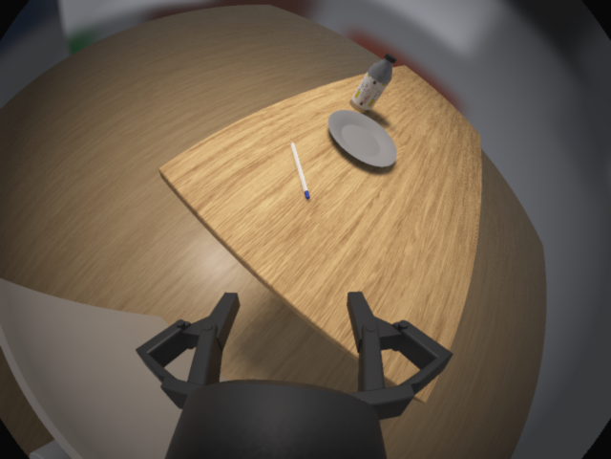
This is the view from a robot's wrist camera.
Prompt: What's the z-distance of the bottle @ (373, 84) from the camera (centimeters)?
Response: around 45.8 centimeters

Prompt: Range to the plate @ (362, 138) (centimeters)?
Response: around 48.5 centimeters

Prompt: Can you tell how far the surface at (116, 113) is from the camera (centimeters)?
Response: around 118.7 centimeters

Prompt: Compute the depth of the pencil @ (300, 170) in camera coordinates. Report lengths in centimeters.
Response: around 38.0 centimeters

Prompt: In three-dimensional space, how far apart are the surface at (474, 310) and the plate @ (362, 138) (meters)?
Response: around 1.989 meters

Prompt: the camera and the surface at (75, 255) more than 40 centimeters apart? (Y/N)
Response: Y

